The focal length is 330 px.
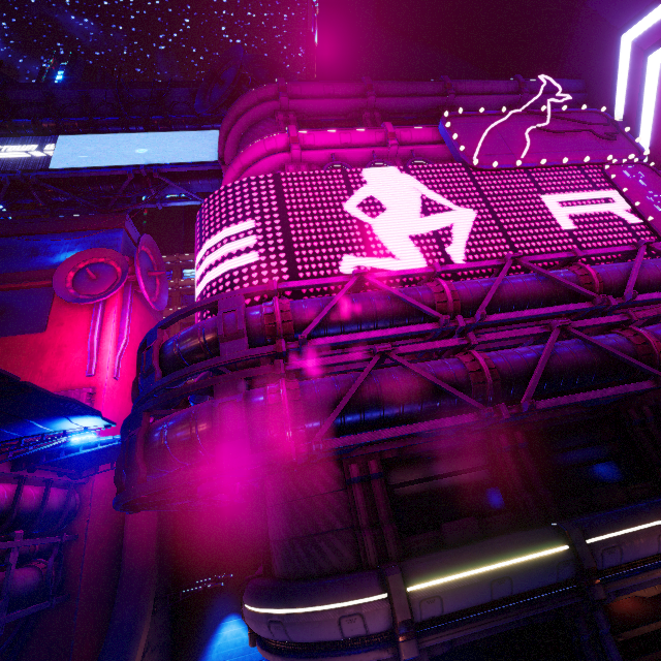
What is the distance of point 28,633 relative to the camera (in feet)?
42.4

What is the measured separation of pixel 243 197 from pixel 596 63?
24.5 metres

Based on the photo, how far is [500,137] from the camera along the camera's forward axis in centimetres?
1636

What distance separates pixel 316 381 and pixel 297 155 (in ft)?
42.6

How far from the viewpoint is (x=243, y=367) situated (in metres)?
10.3

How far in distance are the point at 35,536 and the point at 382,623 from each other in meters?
15.1

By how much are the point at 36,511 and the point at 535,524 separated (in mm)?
17964

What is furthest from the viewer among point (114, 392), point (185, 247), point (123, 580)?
point (185, 247)

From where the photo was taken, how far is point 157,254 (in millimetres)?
24516

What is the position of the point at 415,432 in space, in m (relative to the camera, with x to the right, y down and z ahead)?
(1.91, 2.28, 7.40)

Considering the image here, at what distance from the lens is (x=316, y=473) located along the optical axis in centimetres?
1037

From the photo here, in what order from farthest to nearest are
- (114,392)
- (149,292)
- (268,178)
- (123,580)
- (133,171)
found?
1. (133,171)
2. (149,292)
3. (114,392)
4. (123,580)
5. (268,178)

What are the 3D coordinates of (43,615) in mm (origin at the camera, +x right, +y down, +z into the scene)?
(-11768, 11683, 13570)

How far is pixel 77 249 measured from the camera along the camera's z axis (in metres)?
22.9

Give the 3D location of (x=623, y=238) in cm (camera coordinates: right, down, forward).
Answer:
(1206, -381, 1361)

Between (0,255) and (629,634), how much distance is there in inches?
1403

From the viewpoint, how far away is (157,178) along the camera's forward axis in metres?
25.5

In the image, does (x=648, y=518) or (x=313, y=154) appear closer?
(x=648, y=518)

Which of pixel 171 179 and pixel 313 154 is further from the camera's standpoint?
pixel 171 179

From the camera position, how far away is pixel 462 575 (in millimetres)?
8328

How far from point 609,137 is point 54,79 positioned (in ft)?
359

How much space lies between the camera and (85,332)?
64.4 feet

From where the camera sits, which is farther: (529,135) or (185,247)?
(185,247)
